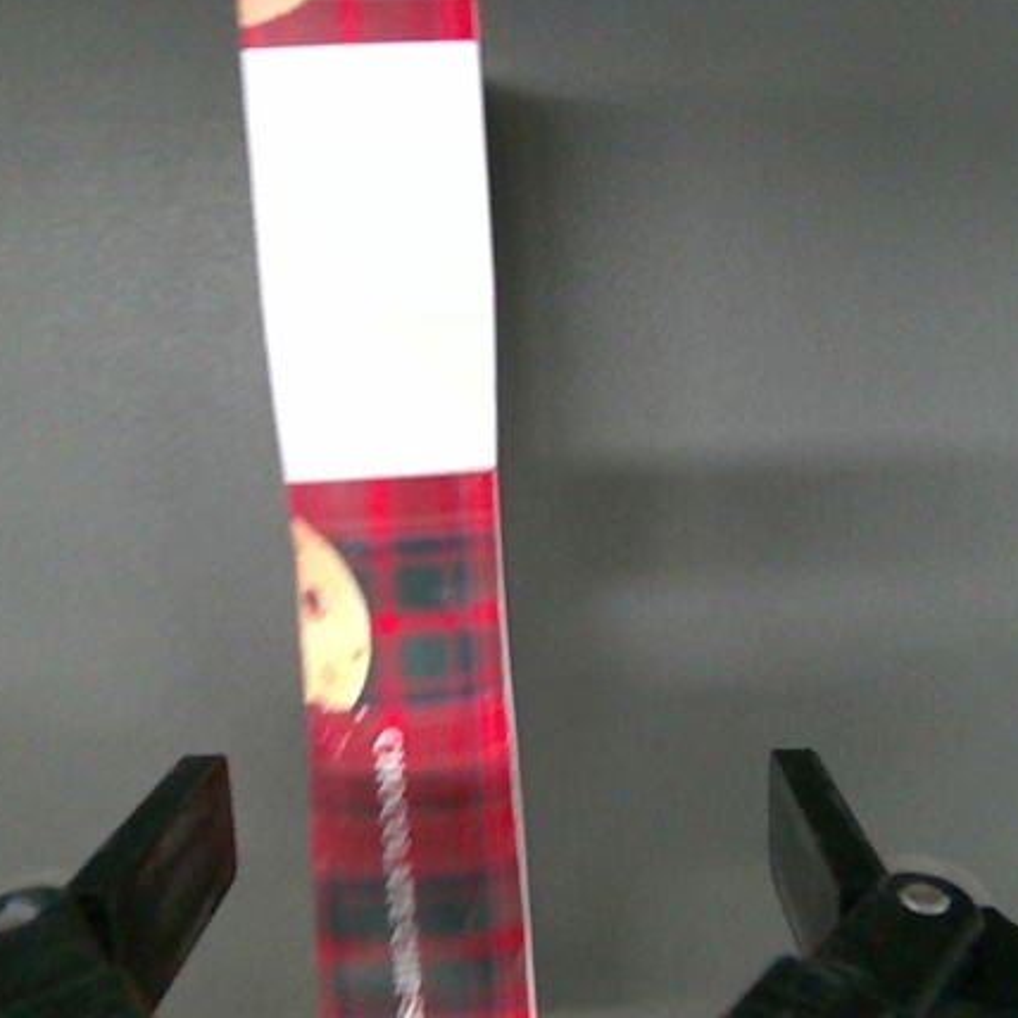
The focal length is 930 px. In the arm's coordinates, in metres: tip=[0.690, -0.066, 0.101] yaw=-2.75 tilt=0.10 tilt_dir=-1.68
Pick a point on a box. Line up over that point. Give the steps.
Box: pixel (376, 350)
Spot straight below the gripper: (492, 746)
Offset right in the image ≈ -0.019 m
Offset up in the image ≈ 0.072 m
Image right, in the arm's axes = (cos(yaw), sin(yaw)) = (cos(-2.75), sin(-2.75)) = (-0.924, -0.382)
Image up, in the arm's axes = (-sin(yaw), cos(yaw)) = (0.382, -0.924)
Move = offset right × image right + offset up × image up = -0.019 × (-0.924, -0.382) + 0.072 × (0.382, -0.924) = (0.045, -0.059) m
New position = tip + move = (0.690, -0.066) + (0.045, -0.059) = (0.735, -0.125) m
Distance to move = √(0.045² + (-0.059)²) = 0.074 m
Already lined up (within 0.02 m)? 0.074 ≥ 0.02, so no
